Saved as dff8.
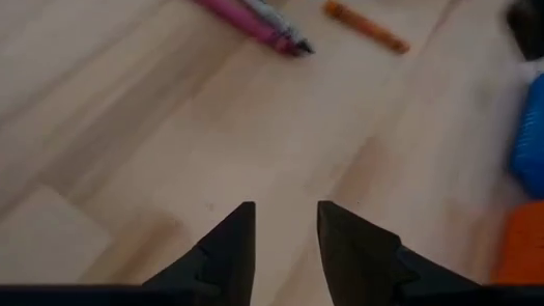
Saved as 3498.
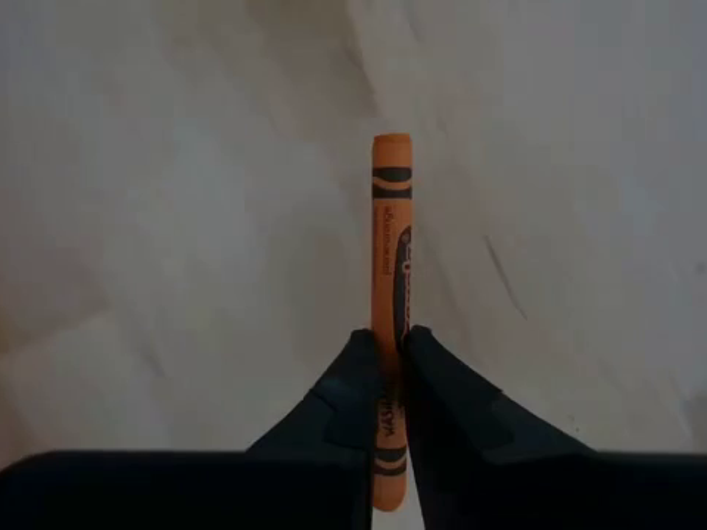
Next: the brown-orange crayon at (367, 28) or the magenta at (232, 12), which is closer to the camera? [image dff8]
The magenta.
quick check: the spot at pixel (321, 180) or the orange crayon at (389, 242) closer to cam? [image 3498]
The orange crayon at (389, 242).
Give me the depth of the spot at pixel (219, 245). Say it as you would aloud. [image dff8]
Seventy-three millimetres.
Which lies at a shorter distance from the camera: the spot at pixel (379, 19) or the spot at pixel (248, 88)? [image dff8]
The spot at pixel (248, 88).
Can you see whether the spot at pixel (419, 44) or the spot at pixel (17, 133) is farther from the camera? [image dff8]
The spot at pixel (419, 44).
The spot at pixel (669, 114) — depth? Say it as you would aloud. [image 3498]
One hundred twenty-seven millimetres.
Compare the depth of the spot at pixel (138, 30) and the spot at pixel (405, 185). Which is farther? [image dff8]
The spot at pixel (405, 185).
